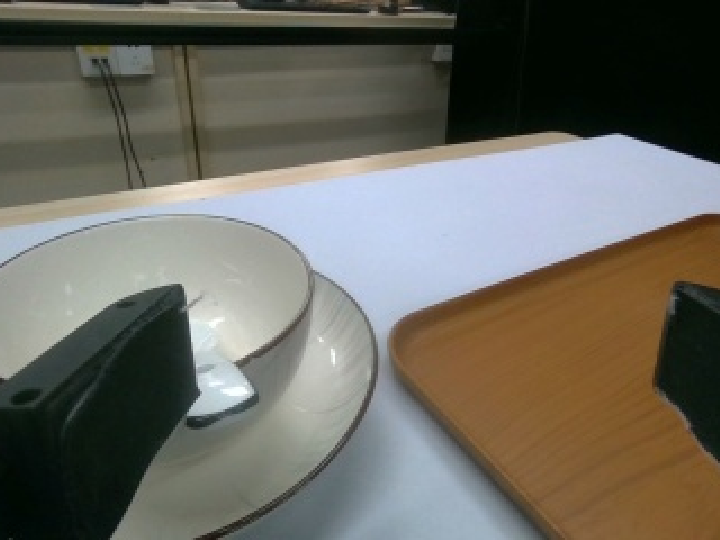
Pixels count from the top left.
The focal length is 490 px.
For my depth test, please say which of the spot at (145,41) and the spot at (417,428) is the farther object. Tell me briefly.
The spot at (145,41), by depth.

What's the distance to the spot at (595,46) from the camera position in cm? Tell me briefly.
138.5 centimeters, roughly.

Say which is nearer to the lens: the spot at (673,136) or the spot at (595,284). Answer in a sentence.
It looks like the spot at (595,284) is nearer.

